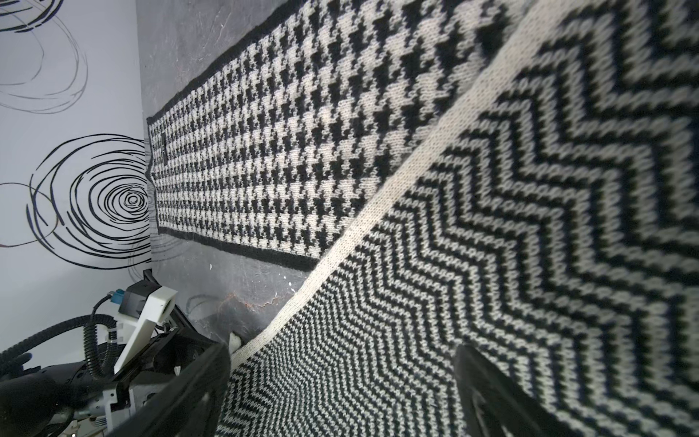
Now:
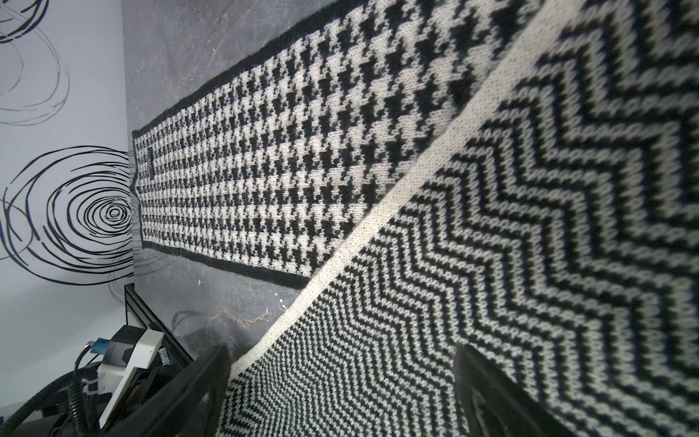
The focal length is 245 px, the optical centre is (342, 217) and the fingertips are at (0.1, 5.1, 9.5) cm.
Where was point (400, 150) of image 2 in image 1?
[418, 114]
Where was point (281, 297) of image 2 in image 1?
[290, 280]
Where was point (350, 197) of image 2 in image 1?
[361, 170]
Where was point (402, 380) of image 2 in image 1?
[417, 368]
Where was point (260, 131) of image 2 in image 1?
[268, 106]
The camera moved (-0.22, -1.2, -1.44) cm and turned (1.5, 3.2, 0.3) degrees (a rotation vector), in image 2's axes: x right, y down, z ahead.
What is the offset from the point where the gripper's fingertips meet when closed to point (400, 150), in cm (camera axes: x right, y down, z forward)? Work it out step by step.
Same point in image 1: (418, 114)
Lens distortion: small
Corrected for the turn = (418, 114) rotated by (-1.5, -3.2, -0.3) degrees = (402, 123)
Shift in y = 123 - 150 = -27 px
Pixels from centre = 123 - 217 = -94 px
Depth = (focal length × move down - pixels from centre × move ahead) / shift = (245 × (-1.2) - (-94) × (-1.44)) / (-27) = (-294 - 135.36) / (-27) = -429.36 / (-27) = 15.9 cm
Right of the camera ≈ 3.8 cm
Down from the camera ≈ -4.1 cm
Offset = (right, down, depth) - fingertips = (3.8, -4.1, 15.9) - (0.1, 5.1, 9.5) = (3.7, -9.2, 6.4) cm
Between the fingers? no
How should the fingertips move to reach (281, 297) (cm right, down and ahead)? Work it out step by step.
Same point in image 1: (290, 280)
Lens distortion: small
Corrected for the turn = (290, 280) rotated by (-1.5, -3.2, -0.3) degrees = (275, 288)
Shift in y = 288 - 297 = -9 px, too small to triangulate
Depth by eye ≈ 25.6 cm
Right of the camera ≈ -6.5 cm
Down from the camera ≈ 7.8 cm
Offset = (right, down, depth) - fingertips = (-6.5, 7.8, 25.6) - (0.1, 5.1, 9.5) = (-6.6, 2.7, 16.1) cm
Between the fingers? no
